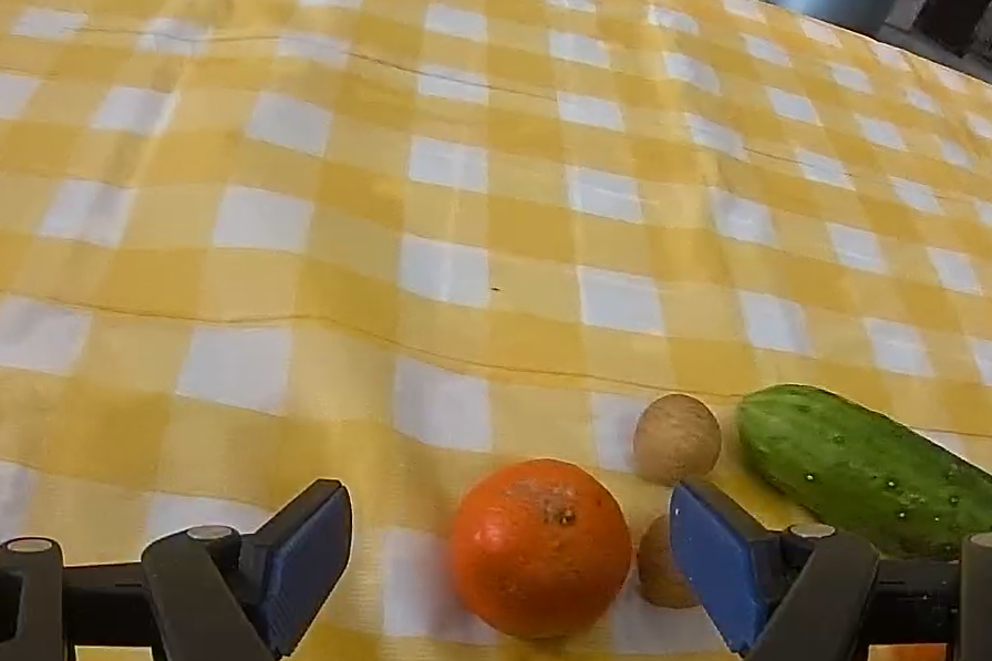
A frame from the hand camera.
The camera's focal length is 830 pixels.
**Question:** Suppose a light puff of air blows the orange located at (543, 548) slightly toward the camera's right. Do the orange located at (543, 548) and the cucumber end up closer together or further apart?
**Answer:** Closer together

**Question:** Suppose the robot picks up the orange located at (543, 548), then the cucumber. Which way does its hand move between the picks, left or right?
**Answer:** Right

